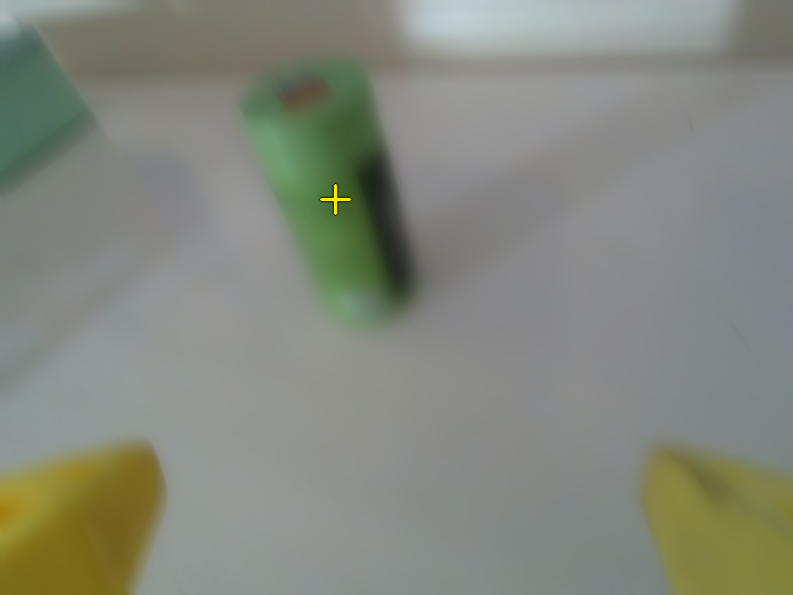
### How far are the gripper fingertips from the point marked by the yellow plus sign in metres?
0.115 m.

